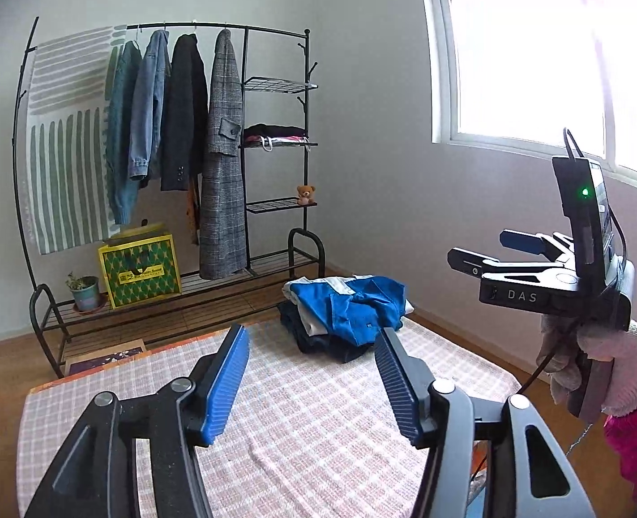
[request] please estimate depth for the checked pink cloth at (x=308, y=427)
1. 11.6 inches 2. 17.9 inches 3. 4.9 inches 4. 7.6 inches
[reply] 2
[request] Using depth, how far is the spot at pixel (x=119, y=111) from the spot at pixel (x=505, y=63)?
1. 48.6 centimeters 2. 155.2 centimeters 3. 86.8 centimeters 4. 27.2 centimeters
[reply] 2
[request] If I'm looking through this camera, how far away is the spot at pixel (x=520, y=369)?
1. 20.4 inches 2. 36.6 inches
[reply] 2
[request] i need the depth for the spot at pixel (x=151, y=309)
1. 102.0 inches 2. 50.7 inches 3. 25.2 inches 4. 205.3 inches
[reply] 2
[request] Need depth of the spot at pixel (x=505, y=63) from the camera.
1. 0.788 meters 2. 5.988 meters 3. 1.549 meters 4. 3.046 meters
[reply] 1
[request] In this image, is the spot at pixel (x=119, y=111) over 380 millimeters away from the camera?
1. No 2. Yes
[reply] 2
